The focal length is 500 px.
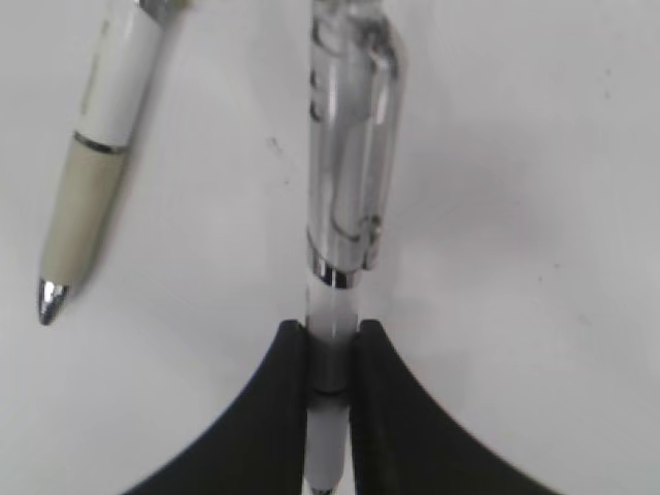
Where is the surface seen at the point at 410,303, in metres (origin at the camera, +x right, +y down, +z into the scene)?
(0.021, 0.021, 0.138)

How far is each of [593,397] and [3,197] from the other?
170 millimetres

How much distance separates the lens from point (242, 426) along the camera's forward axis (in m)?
0.075

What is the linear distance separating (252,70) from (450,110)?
0.047m

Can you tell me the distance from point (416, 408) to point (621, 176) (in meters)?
0.082

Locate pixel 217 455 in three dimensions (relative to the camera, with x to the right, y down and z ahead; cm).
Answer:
(-1.5, 3.0, 6.8)

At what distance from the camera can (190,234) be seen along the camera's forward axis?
0.134m

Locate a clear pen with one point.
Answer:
(351, 186)

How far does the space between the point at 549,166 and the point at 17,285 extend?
14.5 centimetres

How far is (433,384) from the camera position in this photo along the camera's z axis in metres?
0.147

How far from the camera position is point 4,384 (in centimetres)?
15.4

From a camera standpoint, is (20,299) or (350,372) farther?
(20,299)

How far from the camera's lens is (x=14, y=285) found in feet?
0.466

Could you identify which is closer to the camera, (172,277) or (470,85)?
(470,85)

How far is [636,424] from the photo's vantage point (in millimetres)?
148

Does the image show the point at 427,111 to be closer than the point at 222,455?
No

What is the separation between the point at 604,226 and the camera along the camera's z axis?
12.8cm

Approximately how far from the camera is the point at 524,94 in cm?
11.8
